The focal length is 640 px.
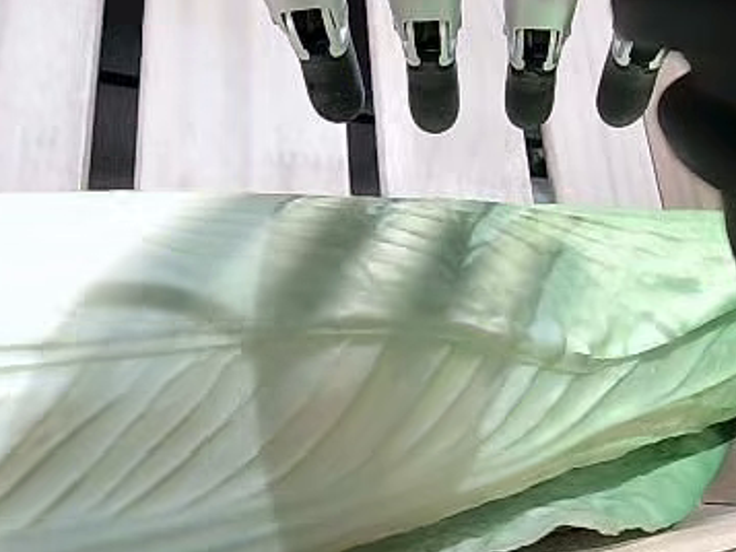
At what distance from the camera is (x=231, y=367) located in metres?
0.10

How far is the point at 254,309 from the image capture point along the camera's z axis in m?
0.11

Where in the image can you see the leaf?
(227, 388)

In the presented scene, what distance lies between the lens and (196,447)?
0.338 feet

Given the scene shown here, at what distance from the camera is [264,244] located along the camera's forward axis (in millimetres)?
116

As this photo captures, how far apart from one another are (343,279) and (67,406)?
4.3 centimetres

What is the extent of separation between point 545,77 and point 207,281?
0.323ft

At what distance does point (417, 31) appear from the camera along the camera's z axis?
147 mm

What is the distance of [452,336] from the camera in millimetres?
115

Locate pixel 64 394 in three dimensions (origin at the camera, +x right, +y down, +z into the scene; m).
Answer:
(-0.041, 0.016, 0.099)

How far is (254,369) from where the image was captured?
10.6cm

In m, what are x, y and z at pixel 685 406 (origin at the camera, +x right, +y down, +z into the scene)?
(0.069, 0.029, 0.133)

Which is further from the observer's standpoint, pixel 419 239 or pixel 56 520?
pixel 419 239

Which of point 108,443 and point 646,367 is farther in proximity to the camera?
point 646,367

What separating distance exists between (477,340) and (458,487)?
0.03 metres

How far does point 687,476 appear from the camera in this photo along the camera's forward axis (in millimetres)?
141

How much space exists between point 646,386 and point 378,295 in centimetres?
6.2
